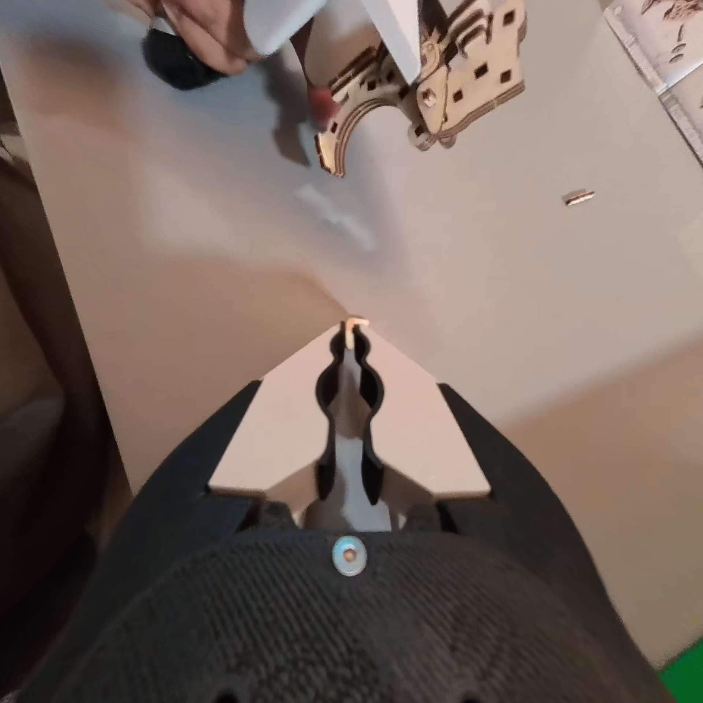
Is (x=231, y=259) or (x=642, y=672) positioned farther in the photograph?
(x=231, y=259)

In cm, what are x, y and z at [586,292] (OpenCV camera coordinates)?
(14.9, -3.7, 18.6)

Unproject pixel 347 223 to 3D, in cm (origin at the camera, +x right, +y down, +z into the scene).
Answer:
(-0.2, -7.5, 17.3)

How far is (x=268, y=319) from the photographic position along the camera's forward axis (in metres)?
0.155

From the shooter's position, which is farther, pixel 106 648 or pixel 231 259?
pixel 231 259

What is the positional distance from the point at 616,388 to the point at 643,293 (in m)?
0.070

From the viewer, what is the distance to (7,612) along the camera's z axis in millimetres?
128

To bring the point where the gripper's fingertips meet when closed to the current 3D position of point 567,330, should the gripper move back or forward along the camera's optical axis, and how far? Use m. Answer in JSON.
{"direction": "forward", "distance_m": 0.027}

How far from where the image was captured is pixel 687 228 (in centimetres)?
20.9

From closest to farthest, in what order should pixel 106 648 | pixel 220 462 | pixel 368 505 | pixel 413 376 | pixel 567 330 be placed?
pixel 106 648 < pixel 220 462 < pixel 413 376 < pixel 368 505 < pixel 567 330

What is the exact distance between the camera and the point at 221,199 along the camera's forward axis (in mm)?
164

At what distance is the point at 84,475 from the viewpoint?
14.2 cm

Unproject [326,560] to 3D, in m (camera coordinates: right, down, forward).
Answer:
(-0.004, 0.035, 0.049)

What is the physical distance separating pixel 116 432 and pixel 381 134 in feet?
0.731

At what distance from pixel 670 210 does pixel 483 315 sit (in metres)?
0.173

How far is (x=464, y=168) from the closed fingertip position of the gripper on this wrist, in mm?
134

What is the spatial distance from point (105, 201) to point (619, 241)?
312mm

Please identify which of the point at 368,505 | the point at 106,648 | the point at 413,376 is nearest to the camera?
the point at 106,648

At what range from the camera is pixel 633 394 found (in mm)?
176

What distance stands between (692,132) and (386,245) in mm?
263

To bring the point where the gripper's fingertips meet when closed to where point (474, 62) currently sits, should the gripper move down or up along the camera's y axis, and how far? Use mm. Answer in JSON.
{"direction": "up", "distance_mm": 84}

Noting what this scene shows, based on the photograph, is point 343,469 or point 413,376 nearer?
point 413,376

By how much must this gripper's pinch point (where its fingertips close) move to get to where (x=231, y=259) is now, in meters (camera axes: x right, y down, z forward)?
(-0.064, -0.035, 0.006)

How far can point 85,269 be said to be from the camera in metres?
0.147

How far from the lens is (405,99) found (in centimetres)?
11.6

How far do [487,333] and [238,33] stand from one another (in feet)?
0.645

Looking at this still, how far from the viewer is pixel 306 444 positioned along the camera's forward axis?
0.243 ft
